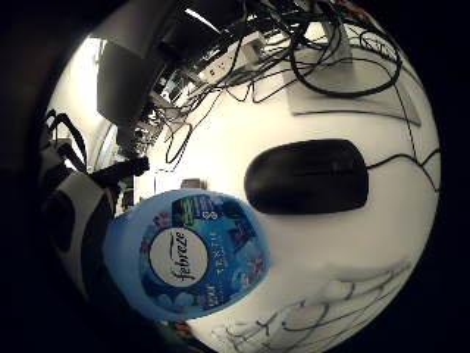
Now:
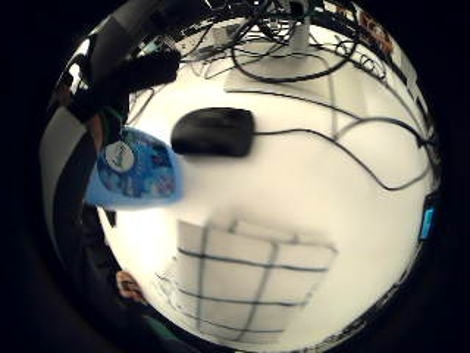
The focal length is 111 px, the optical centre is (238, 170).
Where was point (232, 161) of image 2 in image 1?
[347, 213]
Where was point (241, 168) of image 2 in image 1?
[357, 221]
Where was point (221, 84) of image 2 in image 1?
[282, 107]
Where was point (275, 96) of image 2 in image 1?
[357, 112]
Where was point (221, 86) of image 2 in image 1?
[283, 108]
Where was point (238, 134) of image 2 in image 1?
[358, 179]
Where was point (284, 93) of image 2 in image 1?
[364, 108]
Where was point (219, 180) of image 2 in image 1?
[331, 243]
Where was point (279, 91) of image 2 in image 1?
[359, 106]
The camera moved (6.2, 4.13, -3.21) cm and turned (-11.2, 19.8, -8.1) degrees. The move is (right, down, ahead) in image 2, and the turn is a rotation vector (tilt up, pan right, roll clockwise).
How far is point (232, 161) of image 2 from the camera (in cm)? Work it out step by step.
Same point in image 1: (347, 213)
Lens distortion: too large to triangulate
Estimated depth ≈ 12.6 cm
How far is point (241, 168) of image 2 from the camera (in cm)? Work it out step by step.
Same point in image 1: (357, 221)
Lens distortion: too large to triangulate
Estimated depth ≈ 12.2 cm
